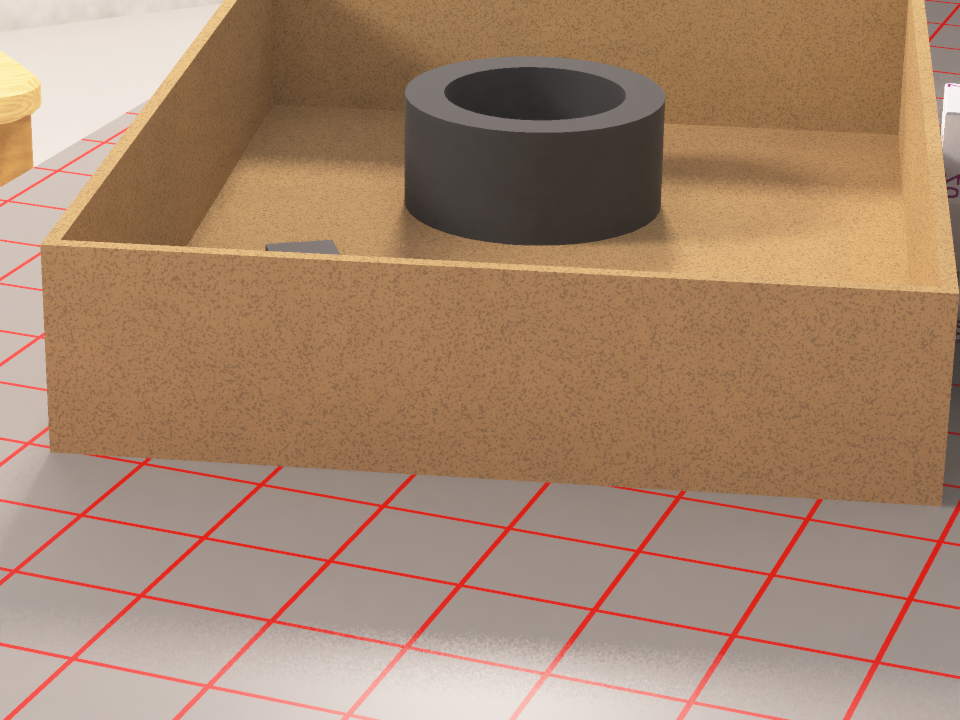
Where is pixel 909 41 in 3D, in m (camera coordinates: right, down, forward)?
(0.187, -0.139, 1.244)

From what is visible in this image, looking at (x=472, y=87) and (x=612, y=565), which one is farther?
(x=472, y=87)

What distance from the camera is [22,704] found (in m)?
0.809

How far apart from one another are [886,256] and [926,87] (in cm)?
7.3

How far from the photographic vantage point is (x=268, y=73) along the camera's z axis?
131.4cm

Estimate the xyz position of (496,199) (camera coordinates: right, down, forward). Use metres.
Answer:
(0.007, -0.065, 1.154)

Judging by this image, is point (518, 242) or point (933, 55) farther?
point (933, 55)

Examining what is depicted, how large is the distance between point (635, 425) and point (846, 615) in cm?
11.1

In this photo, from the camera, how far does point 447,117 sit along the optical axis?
115.7 cm

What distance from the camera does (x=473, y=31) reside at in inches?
51.47

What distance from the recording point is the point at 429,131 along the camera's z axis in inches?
45.80

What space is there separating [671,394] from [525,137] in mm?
233

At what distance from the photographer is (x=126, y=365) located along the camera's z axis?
0.955 metres

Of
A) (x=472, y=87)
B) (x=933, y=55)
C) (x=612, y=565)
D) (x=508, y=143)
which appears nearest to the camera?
(x=612, y=565)

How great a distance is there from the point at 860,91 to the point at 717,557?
1.465 feet

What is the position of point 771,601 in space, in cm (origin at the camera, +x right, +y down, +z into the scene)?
(8.9, 7.4, 87.5)

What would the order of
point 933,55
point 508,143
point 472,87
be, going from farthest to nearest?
point 933,55 > point 472,87 > point 508,143

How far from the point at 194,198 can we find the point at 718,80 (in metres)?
0.273

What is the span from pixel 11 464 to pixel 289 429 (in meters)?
0.095

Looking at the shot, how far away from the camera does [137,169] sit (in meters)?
1.055

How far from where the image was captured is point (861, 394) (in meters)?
0.929

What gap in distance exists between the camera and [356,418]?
95.2 cm
